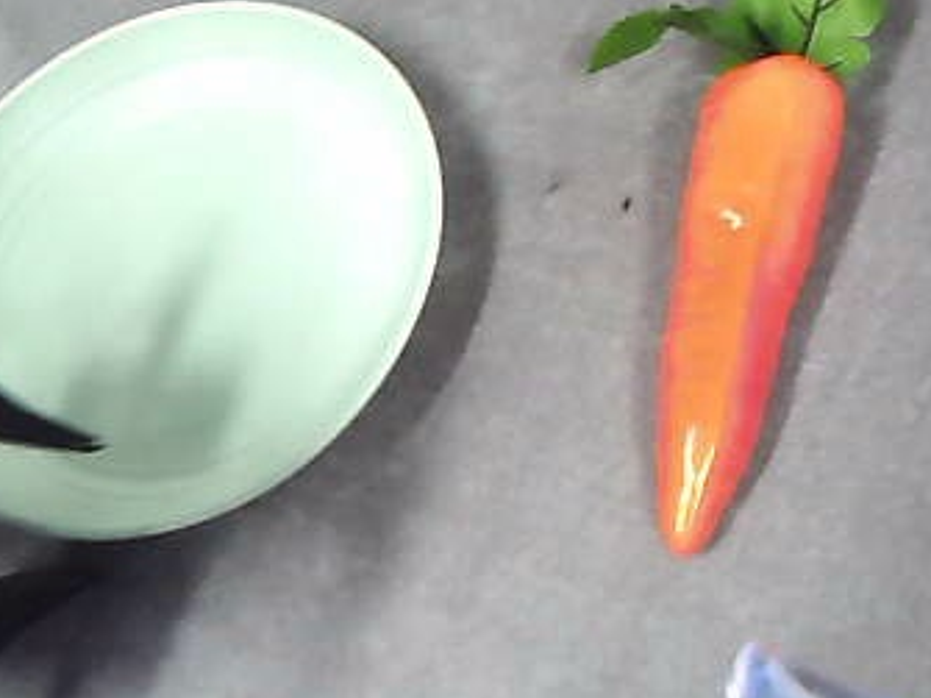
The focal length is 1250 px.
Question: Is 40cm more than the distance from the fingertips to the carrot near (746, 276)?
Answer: yep

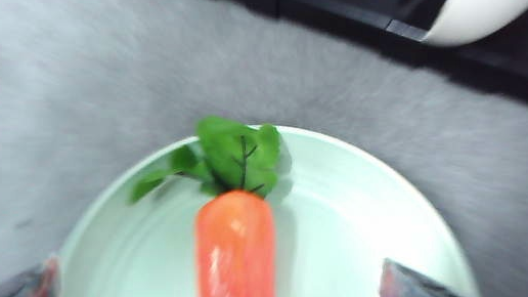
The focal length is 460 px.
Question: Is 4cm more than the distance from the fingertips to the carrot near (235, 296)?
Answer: nope

